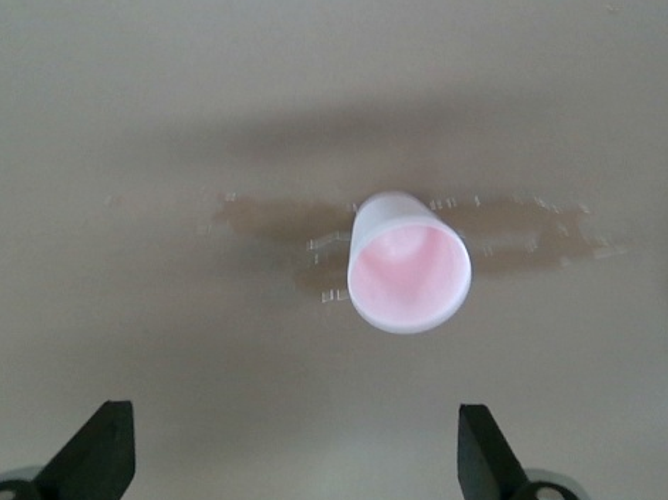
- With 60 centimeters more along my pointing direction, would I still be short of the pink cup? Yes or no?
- no
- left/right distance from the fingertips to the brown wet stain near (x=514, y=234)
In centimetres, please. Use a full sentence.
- For the fingers to line up with the brown wet stain near (x=514, y=234), the hand should shift 15.0 centimeters to the right.
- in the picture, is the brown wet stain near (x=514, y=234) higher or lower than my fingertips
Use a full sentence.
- In the picture, the brown wet stain near (x=514, y=234) appears higher than the fingertips.
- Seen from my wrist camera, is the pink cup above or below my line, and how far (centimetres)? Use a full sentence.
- To line the gripper up with the pink cup in its own frame, it must move 0.9 centimeters up.
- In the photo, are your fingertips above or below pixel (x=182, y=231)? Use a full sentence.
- The fingertips appear below pixel (x=182, y=231) in the photo.
